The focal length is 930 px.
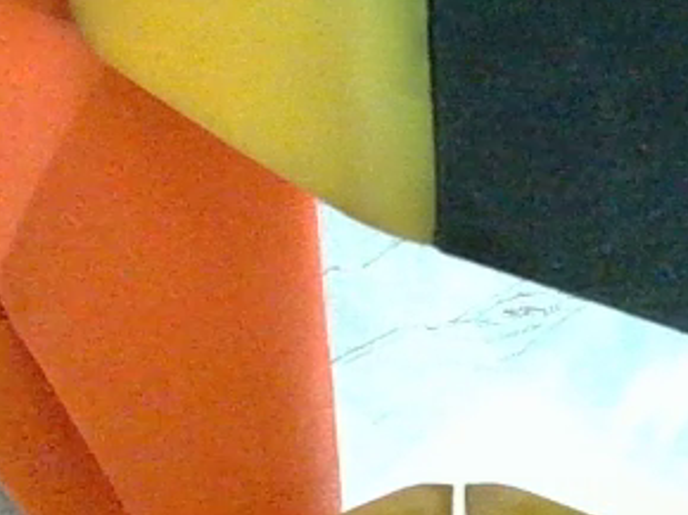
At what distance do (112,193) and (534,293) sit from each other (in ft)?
0.240

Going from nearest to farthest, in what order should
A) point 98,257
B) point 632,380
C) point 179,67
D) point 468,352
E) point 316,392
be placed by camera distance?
point 179,67 < point 98,257 < point 316,392 < point 468,352 < point 632,380

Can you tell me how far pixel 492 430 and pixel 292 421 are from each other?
0.042 meters

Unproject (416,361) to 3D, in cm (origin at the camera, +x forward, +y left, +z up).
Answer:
(12.4, -1.0, -1.4)

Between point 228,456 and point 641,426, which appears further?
point 641,426

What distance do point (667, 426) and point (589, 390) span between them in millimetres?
35

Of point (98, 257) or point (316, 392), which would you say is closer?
point (98, 257)

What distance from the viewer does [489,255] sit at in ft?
0.190

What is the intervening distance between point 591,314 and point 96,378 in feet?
0.293

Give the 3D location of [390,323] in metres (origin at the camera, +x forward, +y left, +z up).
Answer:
(0.119, -0.006, -0.008)

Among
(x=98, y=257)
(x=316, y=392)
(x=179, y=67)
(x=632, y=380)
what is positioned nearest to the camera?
(x=179, y=67)

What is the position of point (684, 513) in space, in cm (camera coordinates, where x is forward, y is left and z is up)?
(19.6, -7.3, -5.5)

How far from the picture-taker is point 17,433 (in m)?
0.087

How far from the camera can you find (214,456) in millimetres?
102

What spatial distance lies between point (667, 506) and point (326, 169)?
15.7 cm

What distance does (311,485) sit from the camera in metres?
0.113

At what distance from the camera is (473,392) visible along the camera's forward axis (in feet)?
0.439

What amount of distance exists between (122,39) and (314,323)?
4.5cm

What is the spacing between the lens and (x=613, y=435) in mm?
167

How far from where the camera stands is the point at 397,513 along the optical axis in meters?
0.084

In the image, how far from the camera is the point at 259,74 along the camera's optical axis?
0.061 meters

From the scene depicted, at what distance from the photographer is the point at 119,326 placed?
9.1 cm

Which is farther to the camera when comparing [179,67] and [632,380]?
[632,380]
